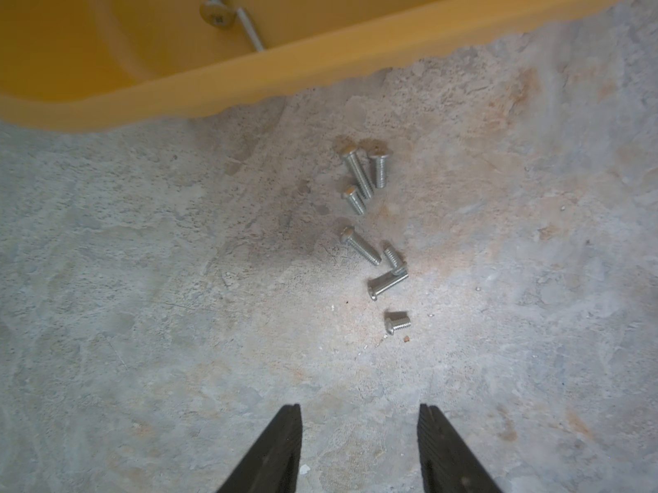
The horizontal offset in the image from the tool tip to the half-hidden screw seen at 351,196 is 0.2 inches to the left.
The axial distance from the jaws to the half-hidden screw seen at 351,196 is 2.3 inches.
